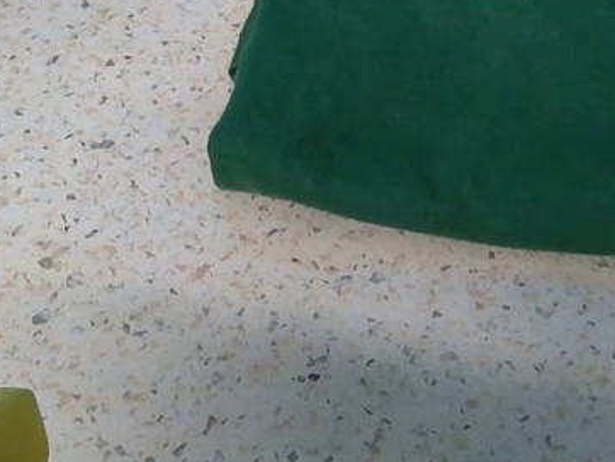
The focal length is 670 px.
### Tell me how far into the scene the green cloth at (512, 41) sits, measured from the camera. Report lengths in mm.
236 mm

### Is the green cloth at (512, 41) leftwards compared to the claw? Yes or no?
no

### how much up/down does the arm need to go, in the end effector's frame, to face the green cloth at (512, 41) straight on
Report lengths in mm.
up: 10 mm

